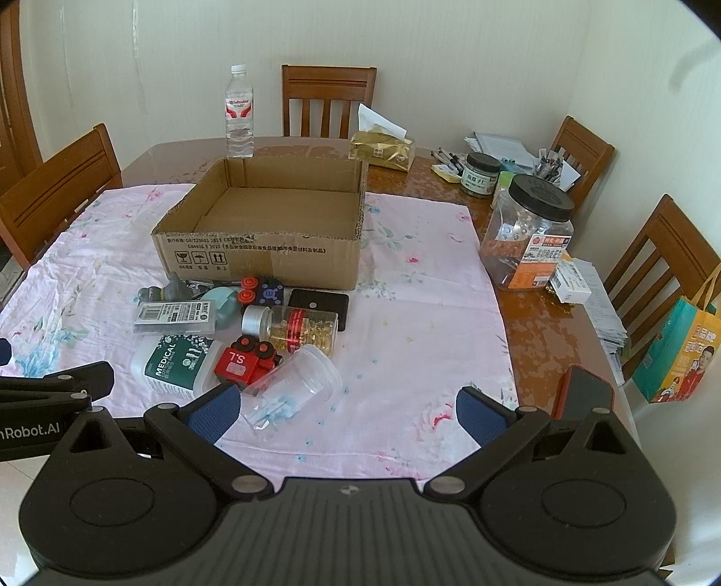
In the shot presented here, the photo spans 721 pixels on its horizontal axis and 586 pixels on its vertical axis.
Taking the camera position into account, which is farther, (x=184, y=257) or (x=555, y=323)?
(x=555, y=323)

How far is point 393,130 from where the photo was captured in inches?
23.52

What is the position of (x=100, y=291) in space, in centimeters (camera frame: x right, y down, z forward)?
(-35.0, -2.6, 37.5)

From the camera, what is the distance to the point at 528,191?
35.2 centimetres

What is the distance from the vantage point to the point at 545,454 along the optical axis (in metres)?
0.08

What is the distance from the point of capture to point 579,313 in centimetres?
41.7

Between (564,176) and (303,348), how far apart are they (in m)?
1.37

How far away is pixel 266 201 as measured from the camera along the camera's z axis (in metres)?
0.52

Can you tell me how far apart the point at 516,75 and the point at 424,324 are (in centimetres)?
140.3

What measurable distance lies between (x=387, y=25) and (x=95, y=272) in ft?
4.38

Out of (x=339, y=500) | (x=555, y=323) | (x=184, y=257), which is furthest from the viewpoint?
(x=555, y=323)

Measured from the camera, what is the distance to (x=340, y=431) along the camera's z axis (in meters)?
0.29

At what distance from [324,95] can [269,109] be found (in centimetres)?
26.7

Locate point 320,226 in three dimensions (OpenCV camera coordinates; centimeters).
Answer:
(-4.4, -12.2, 47.7)

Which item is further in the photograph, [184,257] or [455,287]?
[455,287]

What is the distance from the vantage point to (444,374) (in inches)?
13.18

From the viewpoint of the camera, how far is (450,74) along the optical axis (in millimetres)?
1117

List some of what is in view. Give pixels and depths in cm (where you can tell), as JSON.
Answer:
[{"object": "black-lidded jar", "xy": [527, 235], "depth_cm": 37.0}, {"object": "black flat case", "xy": [320, 307]}, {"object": "clear plastic cup", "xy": [298, 383]}]
